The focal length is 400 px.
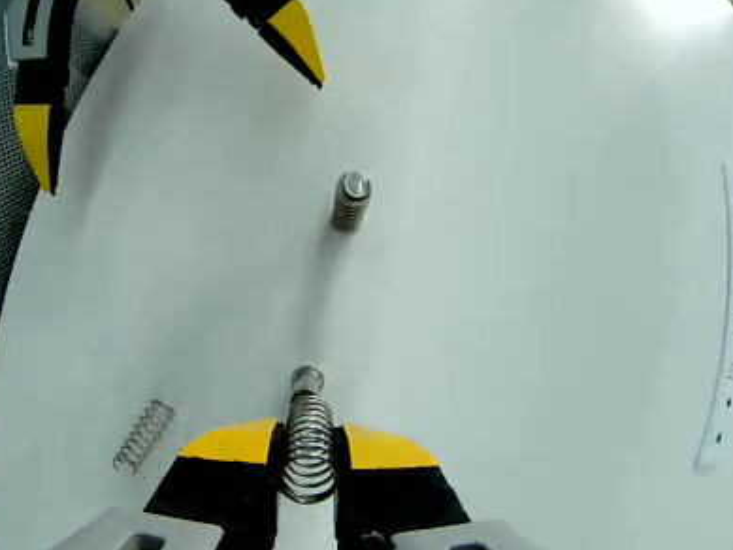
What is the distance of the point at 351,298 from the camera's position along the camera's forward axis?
0.216 metres

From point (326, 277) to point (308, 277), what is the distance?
0.010 meters

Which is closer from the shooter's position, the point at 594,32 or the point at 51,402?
the point at 51,402

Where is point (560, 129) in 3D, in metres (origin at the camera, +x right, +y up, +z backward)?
(0.143, 0.098, -0.249)

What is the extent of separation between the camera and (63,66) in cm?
12.8

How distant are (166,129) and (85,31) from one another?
0.128 meters

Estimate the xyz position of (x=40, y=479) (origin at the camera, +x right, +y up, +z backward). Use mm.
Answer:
(-204, -147, -173)

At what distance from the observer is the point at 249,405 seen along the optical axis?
202 mm

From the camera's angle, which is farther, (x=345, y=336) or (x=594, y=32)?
(x=594, y=32)

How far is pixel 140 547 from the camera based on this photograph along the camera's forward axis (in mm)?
46

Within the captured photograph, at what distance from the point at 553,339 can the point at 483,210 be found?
9.2cm

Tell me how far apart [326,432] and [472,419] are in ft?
0.444

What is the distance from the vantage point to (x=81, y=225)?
0.648 feet

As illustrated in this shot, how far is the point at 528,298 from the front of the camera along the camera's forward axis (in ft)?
0.754

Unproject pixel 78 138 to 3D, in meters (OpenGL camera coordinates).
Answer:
(-0.188, 0.088, -0.202)

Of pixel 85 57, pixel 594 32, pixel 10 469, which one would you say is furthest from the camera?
pixel 594 32

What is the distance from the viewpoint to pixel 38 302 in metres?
0.188

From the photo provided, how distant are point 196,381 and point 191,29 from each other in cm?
23.5

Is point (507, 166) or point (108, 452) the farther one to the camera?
point (507, 166)

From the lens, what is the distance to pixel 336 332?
21.2 cm

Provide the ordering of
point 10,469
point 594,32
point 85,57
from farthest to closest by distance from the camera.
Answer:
1. point 594,32
2. point 85,57
3. point 10,469

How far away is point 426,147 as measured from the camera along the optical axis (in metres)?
0.232

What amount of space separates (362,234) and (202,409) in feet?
0.432
